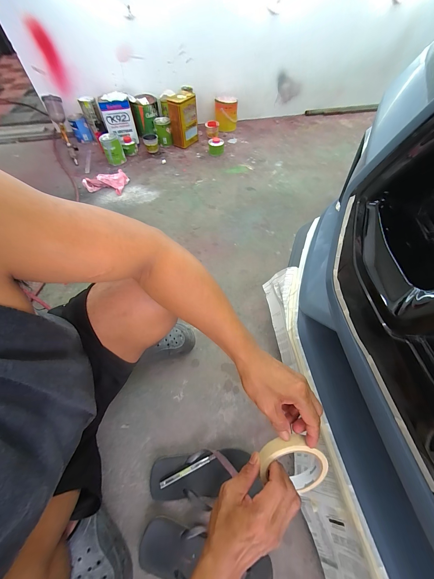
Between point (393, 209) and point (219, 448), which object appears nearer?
point (393, 209)

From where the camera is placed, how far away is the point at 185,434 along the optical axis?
58.7 centimetres

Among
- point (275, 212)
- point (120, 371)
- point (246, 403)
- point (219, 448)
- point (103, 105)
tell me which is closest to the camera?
point (120, 371)

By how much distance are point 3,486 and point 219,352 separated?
1.807 feet

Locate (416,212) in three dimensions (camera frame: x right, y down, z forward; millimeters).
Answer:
(259, -100, 285)

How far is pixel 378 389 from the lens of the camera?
0.287m

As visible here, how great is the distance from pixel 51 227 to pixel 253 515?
392 millimetres

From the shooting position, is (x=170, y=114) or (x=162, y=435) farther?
(x=170, y=114)

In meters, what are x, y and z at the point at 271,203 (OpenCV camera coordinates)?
(0.271, -0.423, 1.081)

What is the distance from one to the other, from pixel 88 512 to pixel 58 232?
1.728 ft

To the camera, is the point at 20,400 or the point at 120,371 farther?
the point at 120,371

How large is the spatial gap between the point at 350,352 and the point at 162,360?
0.536m

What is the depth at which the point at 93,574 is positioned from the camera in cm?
42.1

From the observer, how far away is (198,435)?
58.4 cm

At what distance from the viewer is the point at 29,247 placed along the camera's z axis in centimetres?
19.3

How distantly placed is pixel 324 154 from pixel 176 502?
1716mm

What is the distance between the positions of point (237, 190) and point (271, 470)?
114.5 centimetres

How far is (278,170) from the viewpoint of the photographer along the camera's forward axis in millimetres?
1278

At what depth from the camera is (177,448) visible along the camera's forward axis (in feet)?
1.879

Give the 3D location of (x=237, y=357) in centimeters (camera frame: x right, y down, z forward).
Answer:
(2.9, 9.7, 31.1)

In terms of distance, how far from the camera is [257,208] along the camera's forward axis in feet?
3.537

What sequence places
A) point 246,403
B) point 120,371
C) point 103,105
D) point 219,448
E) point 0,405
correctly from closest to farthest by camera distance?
point 0,405, point 120,371, point 219,448, point 246,403, point 103,105

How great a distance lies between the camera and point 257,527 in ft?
0.854
